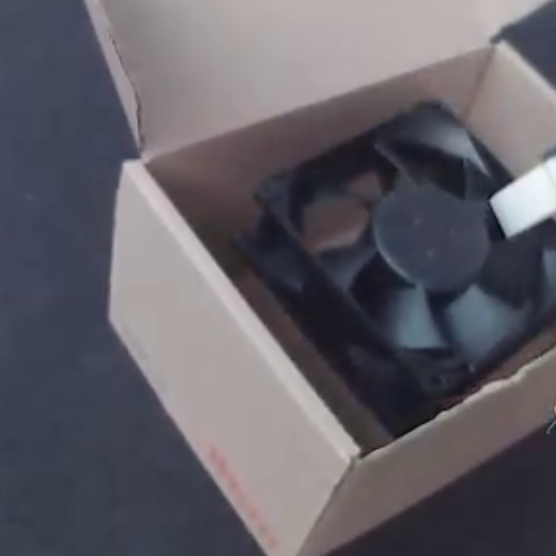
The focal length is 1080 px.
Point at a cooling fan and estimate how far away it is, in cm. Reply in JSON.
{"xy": [378, 243], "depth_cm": 35.8}
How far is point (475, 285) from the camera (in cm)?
35.1
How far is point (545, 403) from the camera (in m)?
0.363
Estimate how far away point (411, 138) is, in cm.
40.1
